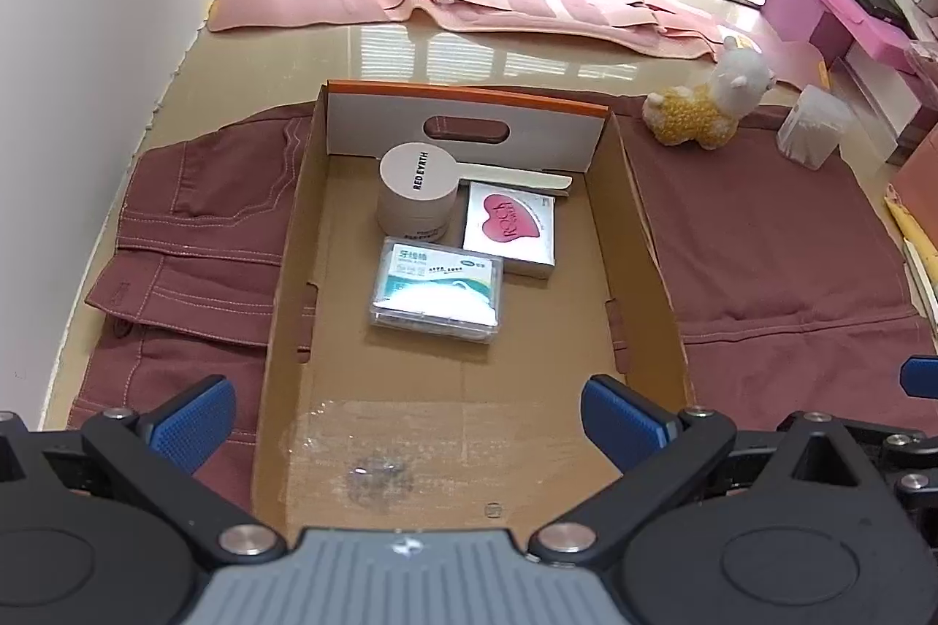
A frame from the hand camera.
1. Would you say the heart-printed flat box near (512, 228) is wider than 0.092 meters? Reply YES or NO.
NO
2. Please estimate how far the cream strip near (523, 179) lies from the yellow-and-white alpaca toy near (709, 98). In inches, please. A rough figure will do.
~8 inches
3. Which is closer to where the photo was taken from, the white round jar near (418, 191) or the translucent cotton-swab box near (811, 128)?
The white round jar, it seems.
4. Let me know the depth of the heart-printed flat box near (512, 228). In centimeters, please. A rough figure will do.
Depth: 39 centimeters.
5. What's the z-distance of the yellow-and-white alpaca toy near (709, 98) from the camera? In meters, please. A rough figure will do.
0.44 meters, roughly.
